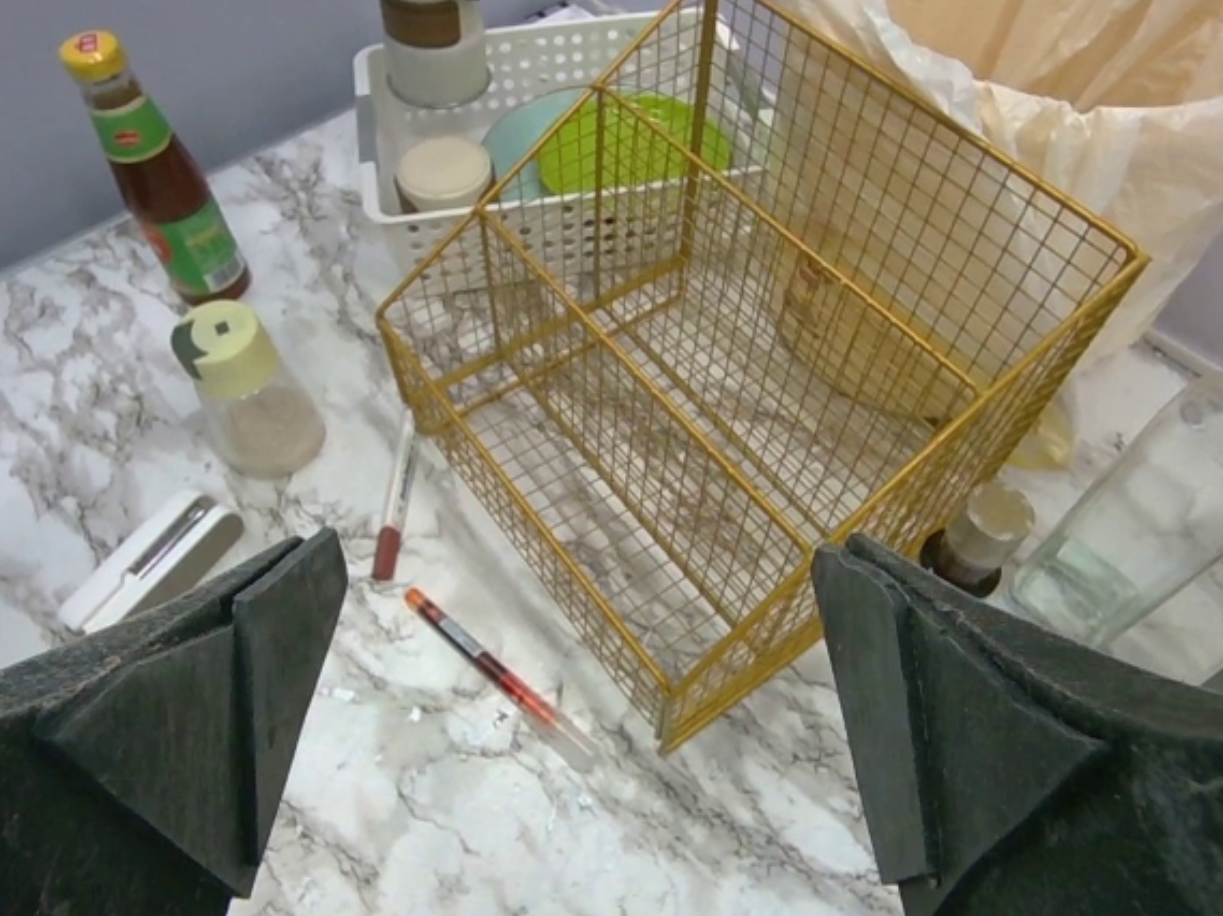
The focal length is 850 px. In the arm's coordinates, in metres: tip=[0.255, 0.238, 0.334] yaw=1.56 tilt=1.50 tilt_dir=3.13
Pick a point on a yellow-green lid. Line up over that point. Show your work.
Yellow-green lid: at (222, 342)
Spot straight below the gripper: (597, 873)
Error right in the image ≈ -0.204 m
Error up in the image ≈ 0.243 m
Image right, in the arm's axes = (cos(yaw), sin(yaw)) = (cos(1.56), sin(1.56)) = (0.011, 1.000)
Image up, in the arm's axes = (-sin(yaw), cos(yaw)) = (-1.000, 0.011)
Move = error right × image right + error up × image up = -0.204 × (0.011, 1.000) + 0.243 × (-1.000, 0.011) = (-0.245, -0.201) m
Goal = tip + move = (0.255, 0.238) + (-0.245, -0.201) = (0.010, 0.037) m
Length of the move = √((-0.245)² + (-0.201)²) = 0.317 m
Lined up before moving (within 0.02 m)? 0.317 ≥ 0.02, so no
